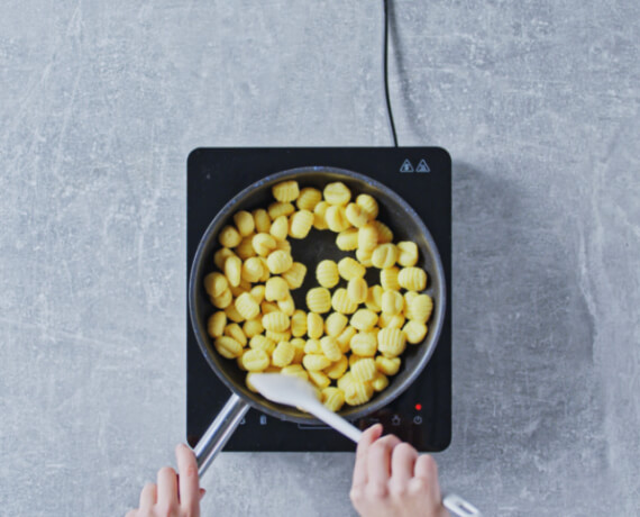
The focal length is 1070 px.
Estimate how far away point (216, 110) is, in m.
1.31
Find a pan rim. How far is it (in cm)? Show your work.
Pixel: (435, 273)
Edges: (197, 251), (439, 332)
Span in the image = √((439 - 197)² + (332 - 251)²) = 255 px
True span ≈ 27.9 cm
Distance = focal length · true span / span in the image = 1070 · 27.9 / 255 = 117.1 cm
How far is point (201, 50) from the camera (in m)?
1.31
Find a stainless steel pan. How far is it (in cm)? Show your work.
Pixel: (310, 259)
Edges: (195, 452), (398, 196)
Span in the image = √((398 - 195)² + (452 - 196)²) = 327 px
True span ≈ 36.3 cm
Distance = focal length · true span / span in the image = 1070 · 36.3 / 327 = 118.8 cm
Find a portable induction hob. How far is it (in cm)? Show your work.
Pixel: (433, 210)
Edges: (317, 147), (330, 451)
Span in the image = √((330 - 317)² + (451 - 147)²) = 304 px
True span ≈ 34.8 cm
Distance = focal length · true span / span in the image = 1070 · 34.8 / 304 = 122.5 cm
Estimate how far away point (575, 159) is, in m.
1.31
